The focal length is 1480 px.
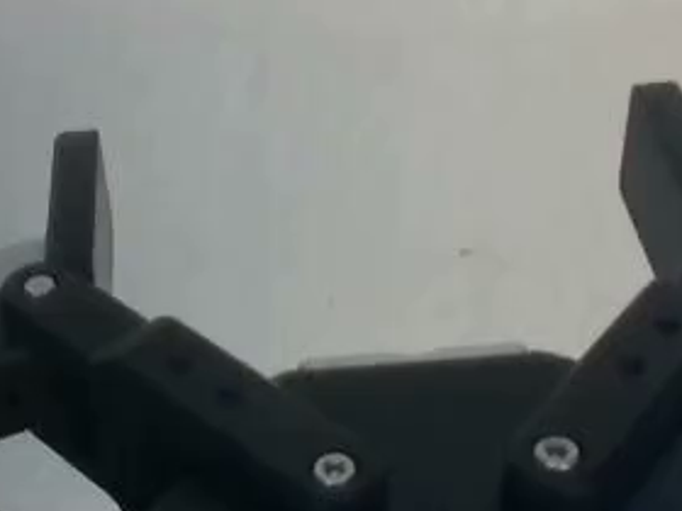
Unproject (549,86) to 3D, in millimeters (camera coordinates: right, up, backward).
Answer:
(65, 53, -482)

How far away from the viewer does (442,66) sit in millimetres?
471

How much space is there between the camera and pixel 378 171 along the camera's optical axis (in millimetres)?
489

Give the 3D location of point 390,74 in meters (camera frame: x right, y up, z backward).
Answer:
(0.015, 0.056, -0.469)

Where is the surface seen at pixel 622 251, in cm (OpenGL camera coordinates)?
(9.6, 0.1, -52.6)

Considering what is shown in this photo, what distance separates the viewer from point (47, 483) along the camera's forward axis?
21.35 inches

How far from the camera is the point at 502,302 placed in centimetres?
53.1

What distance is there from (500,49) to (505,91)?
0.01m

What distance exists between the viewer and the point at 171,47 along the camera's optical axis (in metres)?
0.45

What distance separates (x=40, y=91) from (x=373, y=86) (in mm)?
104

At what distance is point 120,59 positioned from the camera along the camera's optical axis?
0.45 m

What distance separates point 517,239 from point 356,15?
4.16 inches

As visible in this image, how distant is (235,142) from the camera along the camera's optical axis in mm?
473

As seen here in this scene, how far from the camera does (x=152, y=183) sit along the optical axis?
476mm

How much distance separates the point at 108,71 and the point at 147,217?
5.5 cm

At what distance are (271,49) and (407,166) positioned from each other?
6.4 centimetres

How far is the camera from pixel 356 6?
45.3 centimetres
